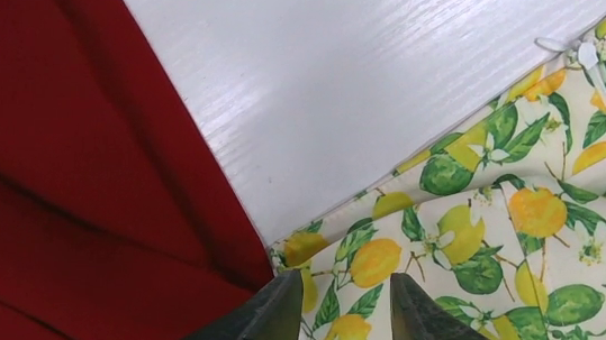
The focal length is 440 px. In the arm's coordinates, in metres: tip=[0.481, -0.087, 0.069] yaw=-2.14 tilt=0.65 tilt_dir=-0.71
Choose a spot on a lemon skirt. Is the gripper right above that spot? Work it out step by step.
Lemon skirt: at (557, 220)
Where the gripper would land: (338, 248)
Offset right in the image ~ 0.086 m
Offset up in the image ~ 0.014 m
Image right, in the arm's axes = (cos(yaw), sin(yaw)) = (cos(-2.14), sin(-2.14)) = (-0.539, -0.842)
Image up, in the arm's axes = (-sin(yaw), cos(yaw)) = (0.842, -0.539)
Move = offset right * image right + offset up * image up = 0.086 * (-0.539, -0.842) + 0.014 * (0.842, -0.539) = (-0.035, -0.080) m
Goal = tip + move = (0.481, -0.087) + (-0.035, -0.080) = (0.446, -0.167) m
Length of the move = sqrt((-0.035)**2 + (-0.080)**2) = 0.087 m
Lined up (within 0.02 m)? 0.087 >= 0.02, so no
